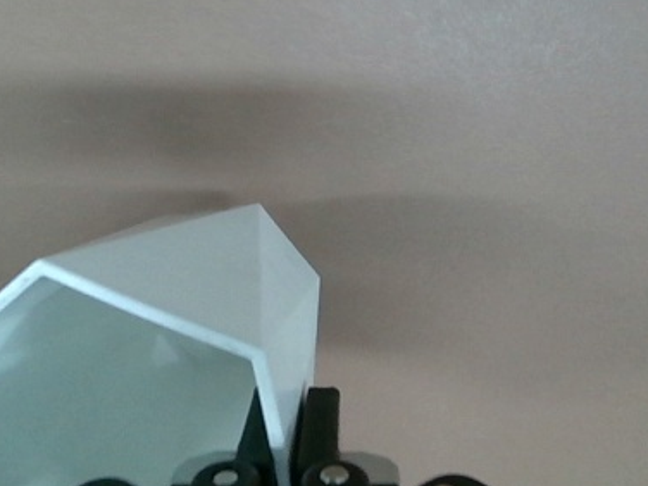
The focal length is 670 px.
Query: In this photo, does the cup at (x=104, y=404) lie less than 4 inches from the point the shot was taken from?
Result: No
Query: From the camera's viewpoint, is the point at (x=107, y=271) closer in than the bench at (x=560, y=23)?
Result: Yes
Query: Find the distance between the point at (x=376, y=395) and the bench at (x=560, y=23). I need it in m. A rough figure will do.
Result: 0.16 meters
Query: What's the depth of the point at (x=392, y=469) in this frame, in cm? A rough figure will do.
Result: 22 centimeters
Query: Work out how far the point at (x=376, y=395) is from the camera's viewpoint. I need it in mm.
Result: 279 millimeters
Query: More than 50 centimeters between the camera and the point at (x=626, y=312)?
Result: No
